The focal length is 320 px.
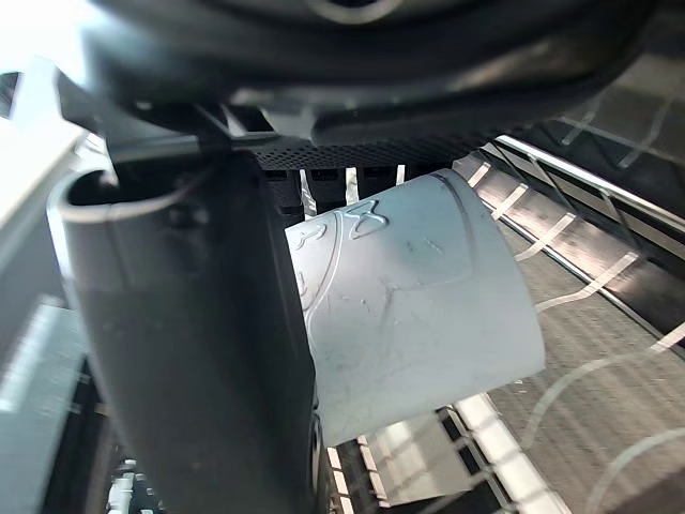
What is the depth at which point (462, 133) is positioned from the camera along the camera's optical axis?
67 millimetres

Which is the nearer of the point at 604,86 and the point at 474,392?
the point at 604,86

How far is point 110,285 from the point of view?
44 millimetres

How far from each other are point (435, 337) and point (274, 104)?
0.06m

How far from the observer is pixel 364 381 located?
0.270ft

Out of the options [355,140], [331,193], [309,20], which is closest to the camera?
[309,20]

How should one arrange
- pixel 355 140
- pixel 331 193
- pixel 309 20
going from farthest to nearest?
1. pixel 331 193
2. pixel 355 140
3. pixel 309 20

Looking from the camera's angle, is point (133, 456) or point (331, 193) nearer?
point (133, 456)

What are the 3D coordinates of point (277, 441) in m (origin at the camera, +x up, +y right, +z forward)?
(-0.034, -0.013, 0.060)

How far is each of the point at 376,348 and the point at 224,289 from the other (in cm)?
4.6

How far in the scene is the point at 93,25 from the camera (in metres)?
0.04

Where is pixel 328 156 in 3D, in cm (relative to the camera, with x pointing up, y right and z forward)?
(2.7, -0.5, 8.6)

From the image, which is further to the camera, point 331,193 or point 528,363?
point 331,193

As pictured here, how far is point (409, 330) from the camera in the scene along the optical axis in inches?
3.24

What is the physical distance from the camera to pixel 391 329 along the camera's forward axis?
83 millimetres

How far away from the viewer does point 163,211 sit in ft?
0.14

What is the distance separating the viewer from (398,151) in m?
0.09

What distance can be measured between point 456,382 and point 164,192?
0.08m

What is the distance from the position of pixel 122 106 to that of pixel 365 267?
0.06 meters

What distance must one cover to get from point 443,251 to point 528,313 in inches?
1.03

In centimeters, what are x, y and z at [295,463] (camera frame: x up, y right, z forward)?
(-4.1, -1.1, 6.5)

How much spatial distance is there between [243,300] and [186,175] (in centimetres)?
2.1

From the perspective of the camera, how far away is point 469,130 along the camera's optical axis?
0.06 meters
